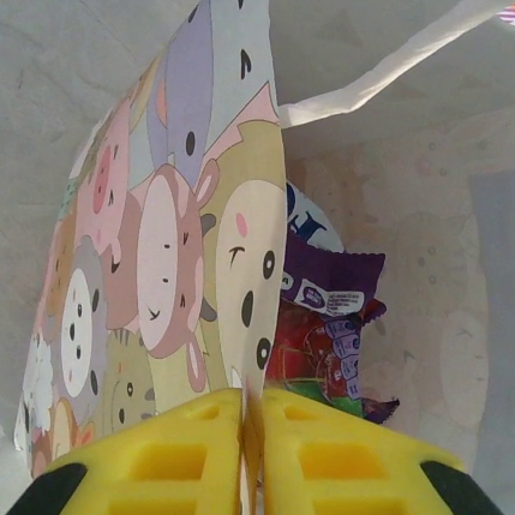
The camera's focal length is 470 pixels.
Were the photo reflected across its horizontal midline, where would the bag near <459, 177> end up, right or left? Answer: Right
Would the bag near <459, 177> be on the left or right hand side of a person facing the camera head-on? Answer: Left
